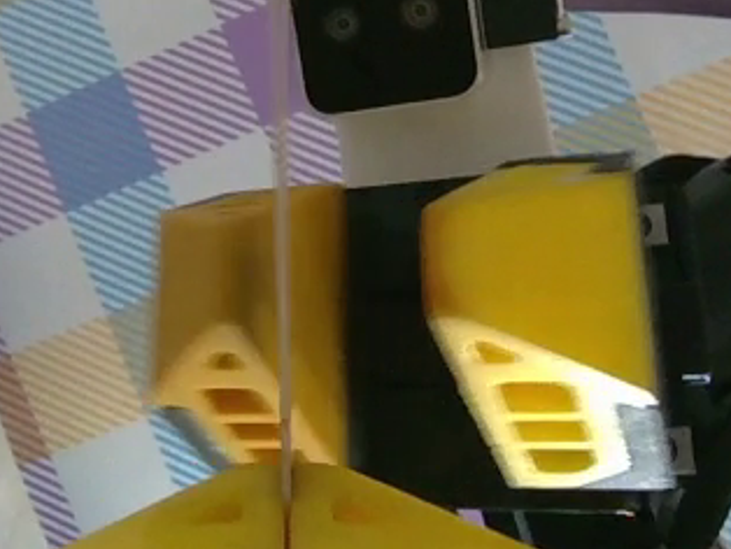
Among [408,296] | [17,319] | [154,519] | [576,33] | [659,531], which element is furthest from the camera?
[17,319]

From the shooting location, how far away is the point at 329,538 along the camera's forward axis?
0.249ft

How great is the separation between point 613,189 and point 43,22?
0.674m

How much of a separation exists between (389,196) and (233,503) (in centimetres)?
12.3

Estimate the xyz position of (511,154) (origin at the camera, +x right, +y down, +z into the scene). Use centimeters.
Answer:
(3.2, -2.7, 20.6)

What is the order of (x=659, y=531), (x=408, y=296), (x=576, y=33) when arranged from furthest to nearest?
(x=576, y=33)
(x=659, y=531)
(x=408, y=296)

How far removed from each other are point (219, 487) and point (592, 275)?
6.3 cm

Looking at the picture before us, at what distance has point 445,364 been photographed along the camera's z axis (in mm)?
192

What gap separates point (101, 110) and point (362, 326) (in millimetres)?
574

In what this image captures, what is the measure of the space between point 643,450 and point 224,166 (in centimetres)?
59.9

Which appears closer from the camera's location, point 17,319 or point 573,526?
point 573,526

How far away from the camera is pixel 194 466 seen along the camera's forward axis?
736mm

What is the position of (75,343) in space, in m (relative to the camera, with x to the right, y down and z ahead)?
(-0.235, 0.055, 0.731)

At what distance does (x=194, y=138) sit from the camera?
0.709m

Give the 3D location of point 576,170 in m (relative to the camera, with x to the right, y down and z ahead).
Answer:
(0.033, -0.017, 0.149)

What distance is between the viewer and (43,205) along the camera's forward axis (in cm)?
72.1

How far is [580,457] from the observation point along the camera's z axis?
0.483ft

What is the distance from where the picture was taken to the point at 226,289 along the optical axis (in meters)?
0.125

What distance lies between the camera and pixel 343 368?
0.176 m

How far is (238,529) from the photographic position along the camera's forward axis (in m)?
0.078

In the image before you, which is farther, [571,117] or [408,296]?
[571,117]

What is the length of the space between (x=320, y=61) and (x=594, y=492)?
10.6cm
